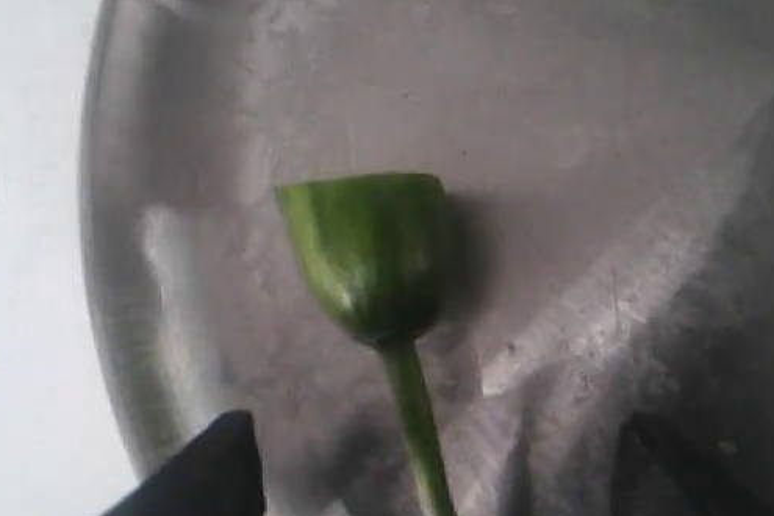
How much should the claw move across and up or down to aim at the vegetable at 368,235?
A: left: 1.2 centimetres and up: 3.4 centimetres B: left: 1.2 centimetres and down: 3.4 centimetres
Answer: A
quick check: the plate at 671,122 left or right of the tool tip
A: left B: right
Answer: B
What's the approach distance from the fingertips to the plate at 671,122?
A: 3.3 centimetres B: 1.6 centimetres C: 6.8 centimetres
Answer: A
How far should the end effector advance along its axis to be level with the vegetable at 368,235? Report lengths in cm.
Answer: 1.4 centimetres
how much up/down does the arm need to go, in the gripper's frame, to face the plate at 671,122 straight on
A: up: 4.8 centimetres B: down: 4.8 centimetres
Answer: A
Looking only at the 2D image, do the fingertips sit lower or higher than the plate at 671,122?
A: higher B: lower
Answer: B
